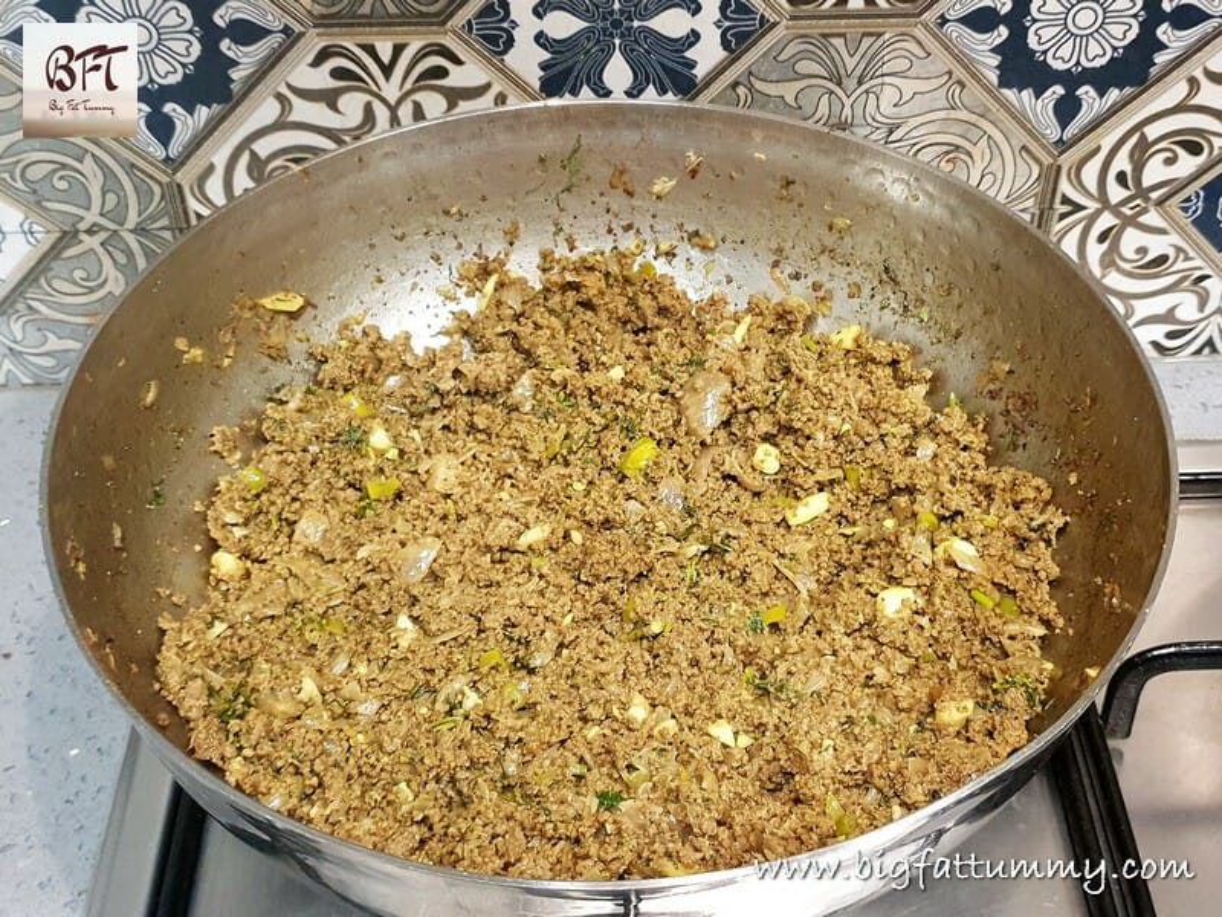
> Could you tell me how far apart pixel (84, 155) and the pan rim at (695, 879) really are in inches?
12.9
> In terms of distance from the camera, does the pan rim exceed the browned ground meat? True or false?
false
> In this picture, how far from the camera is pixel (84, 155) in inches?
22.1
